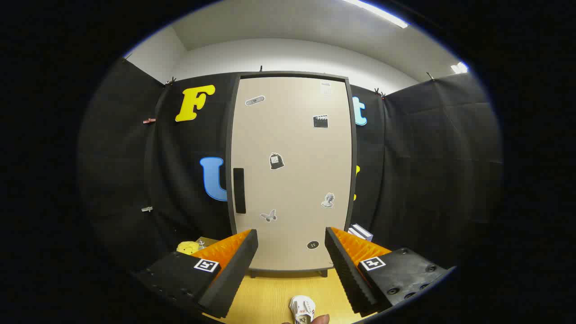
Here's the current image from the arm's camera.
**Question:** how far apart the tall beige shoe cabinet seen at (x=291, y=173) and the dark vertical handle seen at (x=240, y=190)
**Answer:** Around 0.160 meters

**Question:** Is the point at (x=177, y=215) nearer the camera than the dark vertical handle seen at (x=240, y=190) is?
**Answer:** No

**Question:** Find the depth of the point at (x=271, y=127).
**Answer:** Around 0.393 meters

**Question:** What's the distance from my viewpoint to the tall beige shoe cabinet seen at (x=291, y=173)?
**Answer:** Around 0.403 meters

